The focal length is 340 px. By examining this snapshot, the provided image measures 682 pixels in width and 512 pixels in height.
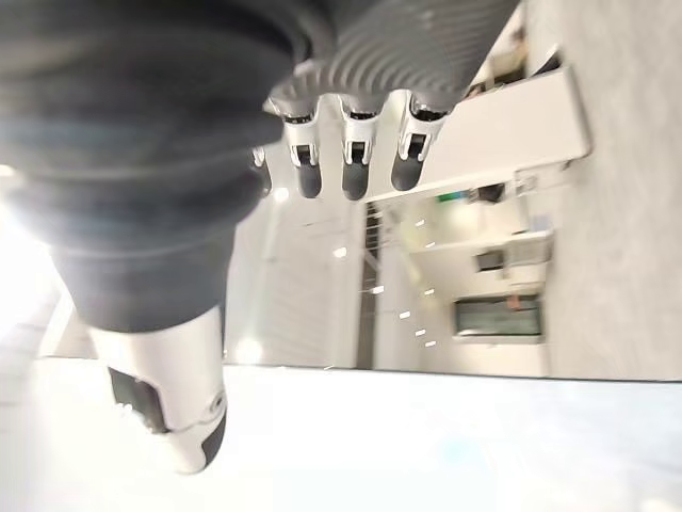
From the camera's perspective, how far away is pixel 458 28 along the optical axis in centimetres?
6.3

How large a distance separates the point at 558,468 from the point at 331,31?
0.66 metres

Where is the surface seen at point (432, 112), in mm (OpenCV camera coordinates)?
(31, -46, 97)

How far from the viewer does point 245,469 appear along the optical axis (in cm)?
70.4

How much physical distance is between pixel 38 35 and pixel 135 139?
13mm

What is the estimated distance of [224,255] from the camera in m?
0.08

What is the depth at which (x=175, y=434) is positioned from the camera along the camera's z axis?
0.08 m

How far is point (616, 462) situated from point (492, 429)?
162mm

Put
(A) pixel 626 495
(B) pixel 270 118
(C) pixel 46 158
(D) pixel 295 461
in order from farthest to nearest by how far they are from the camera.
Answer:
(D) pixel 295 461, (A) pixel 626 495, (B) pixel 270 118, (C) pixel 46 158

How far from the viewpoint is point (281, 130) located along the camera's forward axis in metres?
0.07

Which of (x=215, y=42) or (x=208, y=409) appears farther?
(x=208, y=409)

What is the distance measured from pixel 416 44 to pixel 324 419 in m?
0.70

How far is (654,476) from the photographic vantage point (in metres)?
0.44

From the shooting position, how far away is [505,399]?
566 mm

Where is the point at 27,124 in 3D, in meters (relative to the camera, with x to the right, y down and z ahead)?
(-0.035, -0.018, 0.040)

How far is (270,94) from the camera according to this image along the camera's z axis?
66 mm

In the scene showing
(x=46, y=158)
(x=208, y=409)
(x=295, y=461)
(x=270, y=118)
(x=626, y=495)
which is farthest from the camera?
(x=295, y=461)

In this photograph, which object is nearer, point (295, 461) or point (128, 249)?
point (128, 249)

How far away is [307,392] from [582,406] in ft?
1.58

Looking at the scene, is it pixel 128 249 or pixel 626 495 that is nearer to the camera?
pixel 128 249

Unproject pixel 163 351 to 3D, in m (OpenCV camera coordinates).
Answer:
(-0.031, 0.015, 0.065)

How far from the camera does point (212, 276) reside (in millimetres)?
66

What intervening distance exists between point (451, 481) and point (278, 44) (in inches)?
26.28
